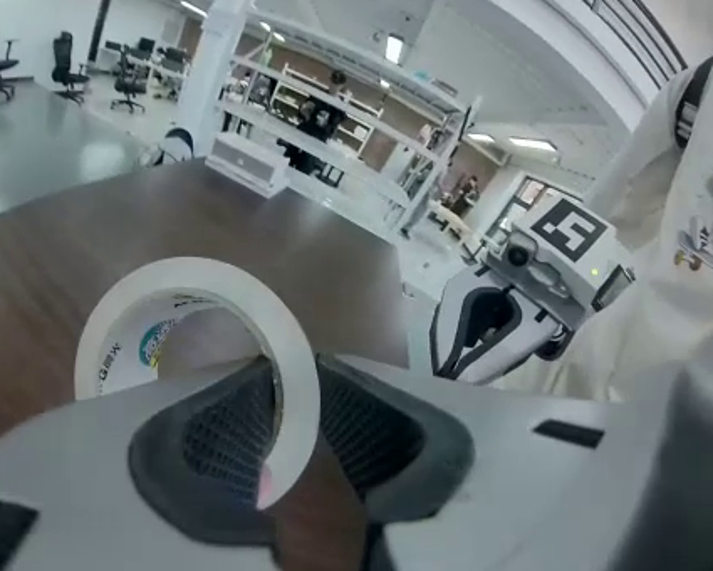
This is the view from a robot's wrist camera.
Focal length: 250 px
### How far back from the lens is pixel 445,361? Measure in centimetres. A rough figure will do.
It's about 18 centimetres away.

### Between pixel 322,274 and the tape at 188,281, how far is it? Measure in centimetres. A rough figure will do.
Around 54 centimetres.

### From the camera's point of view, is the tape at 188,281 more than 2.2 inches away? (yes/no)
yes

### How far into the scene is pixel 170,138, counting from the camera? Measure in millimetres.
I'd estimate 1557 millimetres.

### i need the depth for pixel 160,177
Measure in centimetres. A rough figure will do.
Pixel 160,177 sits about 51 centimetres away.

